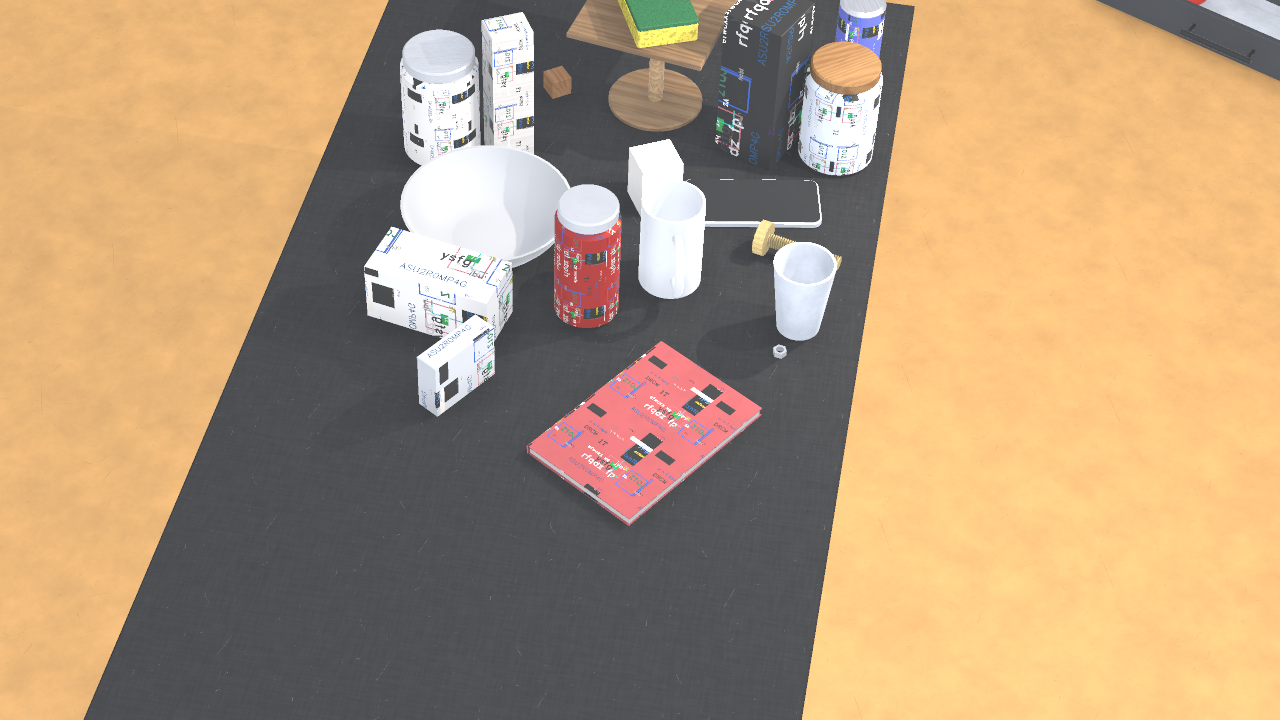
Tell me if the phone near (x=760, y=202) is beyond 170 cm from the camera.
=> Yep.
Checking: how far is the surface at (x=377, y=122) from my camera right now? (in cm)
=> 260 cm.
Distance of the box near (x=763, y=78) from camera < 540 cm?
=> Yep.
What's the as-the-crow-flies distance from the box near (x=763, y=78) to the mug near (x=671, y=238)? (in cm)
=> 24 cm.
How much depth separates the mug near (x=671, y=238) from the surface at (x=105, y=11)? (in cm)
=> 159 cm.
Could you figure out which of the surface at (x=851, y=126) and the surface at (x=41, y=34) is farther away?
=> The surface at (x=41, y=34).
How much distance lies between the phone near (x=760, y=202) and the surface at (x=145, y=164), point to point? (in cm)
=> 149 cm.
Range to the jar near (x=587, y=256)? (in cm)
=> 230 cm.
